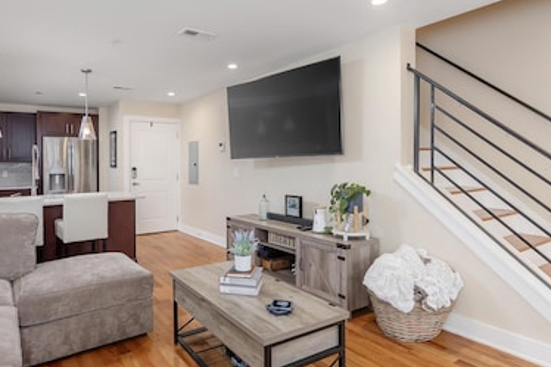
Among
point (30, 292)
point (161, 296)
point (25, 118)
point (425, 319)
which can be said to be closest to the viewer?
point (30, 292)

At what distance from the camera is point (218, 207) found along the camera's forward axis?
5.87 metres

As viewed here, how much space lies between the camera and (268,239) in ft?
13.4

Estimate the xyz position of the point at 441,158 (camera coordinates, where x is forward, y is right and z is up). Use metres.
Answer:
(3.88, 1.59, 0.23)

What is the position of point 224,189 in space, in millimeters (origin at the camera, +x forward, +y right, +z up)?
(5706, -772, -104)

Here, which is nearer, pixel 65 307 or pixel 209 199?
pixel 65 307

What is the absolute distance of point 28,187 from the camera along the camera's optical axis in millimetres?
6525

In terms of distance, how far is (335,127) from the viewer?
3588 mm

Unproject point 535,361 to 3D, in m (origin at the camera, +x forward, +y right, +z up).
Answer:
(2.41, 1.59, -1.10)

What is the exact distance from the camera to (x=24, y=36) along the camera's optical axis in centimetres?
335

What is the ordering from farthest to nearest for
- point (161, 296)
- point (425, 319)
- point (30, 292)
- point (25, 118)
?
point (25, 118) → point (161, 296) → point (425, 319) → point (30, 292)

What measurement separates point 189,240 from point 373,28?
13.5 ft

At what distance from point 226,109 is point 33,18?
289cm

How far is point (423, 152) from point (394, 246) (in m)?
1.09

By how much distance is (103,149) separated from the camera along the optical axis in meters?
7.08

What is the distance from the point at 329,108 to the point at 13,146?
220 inches

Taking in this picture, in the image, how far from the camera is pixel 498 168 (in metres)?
3.50

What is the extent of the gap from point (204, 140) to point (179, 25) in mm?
3067

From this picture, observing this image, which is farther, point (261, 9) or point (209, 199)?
point (209, 199)

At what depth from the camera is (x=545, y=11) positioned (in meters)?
3.25

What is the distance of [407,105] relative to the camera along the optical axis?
3338mm

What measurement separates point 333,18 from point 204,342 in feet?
8.64
